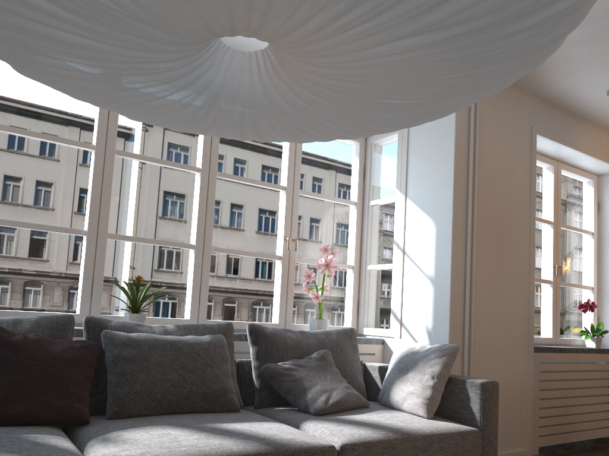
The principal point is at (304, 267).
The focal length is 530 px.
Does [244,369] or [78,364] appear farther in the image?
[244,369]

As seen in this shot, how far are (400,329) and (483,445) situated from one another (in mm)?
1225

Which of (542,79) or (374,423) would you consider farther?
(542,79)

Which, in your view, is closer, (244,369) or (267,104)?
(267,104)

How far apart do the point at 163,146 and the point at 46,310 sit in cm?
1994

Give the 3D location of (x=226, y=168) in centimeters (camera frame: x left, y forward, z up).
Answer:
(792, 5368, 1008)

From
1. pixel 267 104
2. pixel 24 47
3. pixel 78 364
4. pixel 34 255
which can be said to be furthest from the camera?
pixel 34 255

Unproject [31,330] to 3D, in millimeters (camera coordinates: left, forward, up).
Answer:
(1252, 2409, -289)

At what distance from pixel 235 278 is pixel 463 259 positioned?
50.0 metres

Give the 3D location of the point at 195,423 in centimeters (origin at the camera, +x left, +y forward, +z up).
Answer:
(48, 233, -69)

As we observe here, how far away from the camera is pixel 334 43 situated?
3.22ft

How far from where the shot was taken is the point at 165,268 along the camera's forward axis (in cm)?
5242

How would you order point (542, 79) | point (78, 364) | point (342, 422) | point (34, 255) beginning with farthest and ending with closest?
point (34, 255)
point (542, 79)
point (342, 422)
point (78, 364)

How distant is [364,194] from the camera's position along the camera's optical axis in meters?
4.39

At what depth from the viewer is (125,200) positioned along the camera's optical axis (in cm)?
5441

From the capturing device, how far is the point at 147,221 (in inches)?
2069

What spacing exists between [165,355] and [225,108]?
5.16 feet

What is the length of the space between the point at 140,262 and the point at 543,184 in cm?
3877

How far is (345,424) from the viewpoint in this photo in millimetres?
2533

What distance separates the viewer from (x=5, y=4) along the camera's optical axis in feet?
3.10

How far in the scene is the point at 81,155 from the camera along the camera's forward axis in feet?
176

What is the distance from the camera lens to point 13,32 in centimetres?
105

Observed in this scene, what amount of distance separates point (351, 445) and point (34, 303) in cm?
5631
